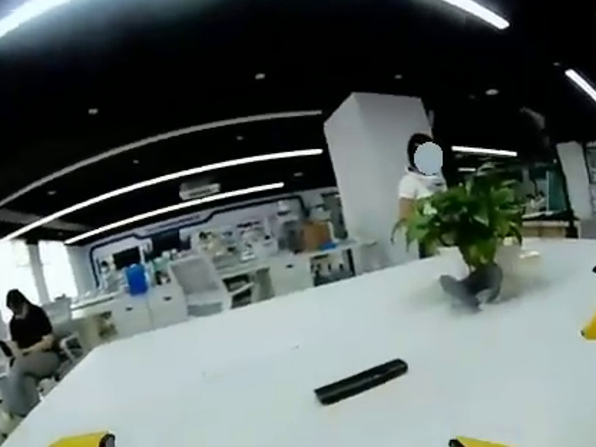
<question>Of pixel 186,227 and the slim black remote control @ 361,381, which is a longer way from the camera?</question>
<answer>pixel 186,227</answer>
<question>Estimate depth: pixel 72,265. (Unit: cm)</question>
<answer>roughly 377cm</answer>
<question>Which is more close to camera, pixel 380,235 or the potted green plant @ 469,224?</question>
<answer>the potted green plant @ 469,224</answer>
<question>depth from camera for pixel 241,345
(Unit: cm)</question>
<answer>roughly 69cm</answer>
